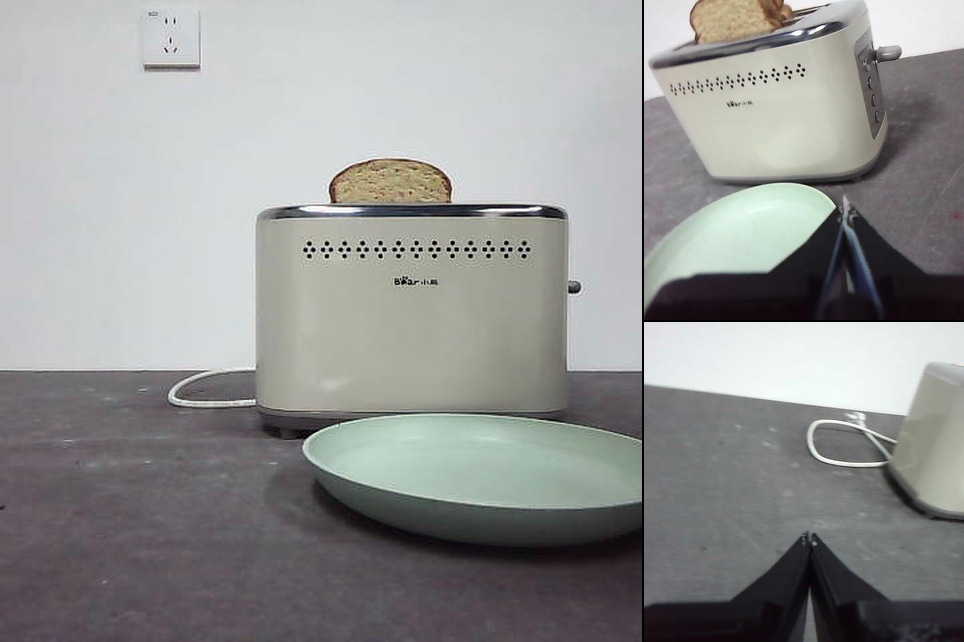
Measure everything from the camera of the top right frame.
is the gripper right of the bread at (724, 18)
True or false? True.
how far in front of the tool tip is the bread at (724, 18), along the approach 24.5 cm.
